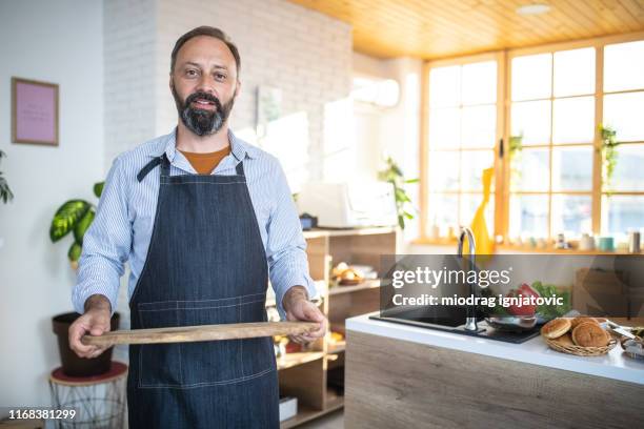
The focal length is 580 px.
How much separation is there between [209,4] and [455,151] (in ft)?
11.3

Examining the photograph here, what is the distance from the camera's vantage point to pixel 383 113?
6594 mm

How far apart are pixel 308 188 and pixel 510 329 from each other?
2394 millimetres

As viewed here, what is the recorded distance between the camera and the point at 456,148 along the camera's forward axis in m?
6.43

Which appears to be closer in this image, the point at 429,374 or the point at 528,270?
the point at 429,374

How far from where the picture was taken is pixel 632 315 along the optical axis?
2.55 m

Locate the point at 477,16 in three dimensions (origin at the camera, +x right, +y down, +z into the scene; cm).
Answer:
(131, -168, 491)

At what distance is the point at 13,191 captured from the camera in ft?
11.5

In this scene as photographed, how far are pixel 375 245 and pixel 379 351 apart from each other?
7.30 feet

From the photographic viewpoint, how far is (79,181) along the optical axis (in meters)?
3.83

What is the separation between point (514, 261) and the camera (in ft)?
19.3

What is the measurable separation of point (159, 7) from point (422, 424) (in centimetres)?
289

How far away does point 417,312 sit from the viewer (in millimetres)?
2502

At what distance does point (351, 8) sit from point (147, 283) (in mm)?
3649

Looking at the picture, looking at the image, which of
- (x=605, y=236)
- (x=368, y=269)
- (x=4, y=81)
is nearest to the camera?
(x=4, y=81)

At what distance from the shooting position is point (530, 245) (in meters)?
5.84

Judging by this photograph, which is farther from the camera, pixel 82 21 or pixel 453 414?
pixel 82 21

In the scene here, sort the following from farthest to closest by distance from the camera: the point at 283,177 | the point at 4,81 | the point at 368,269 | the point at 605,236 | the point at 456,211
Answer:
the point at 456,211, the point at 605,236, the point at 368,269, the point at 4,81, the point at 283,177

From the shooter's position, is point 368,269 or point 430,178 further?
point 430,178

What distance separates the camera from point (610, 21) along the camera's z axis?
504cm

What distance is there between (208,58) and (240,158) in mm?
321

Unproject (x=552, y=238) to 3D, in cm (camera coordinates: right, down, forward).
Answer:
(229, 24, 577)

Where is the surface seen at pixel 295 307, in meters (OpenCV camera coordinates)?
(-0.08, 0.27, 1.68)
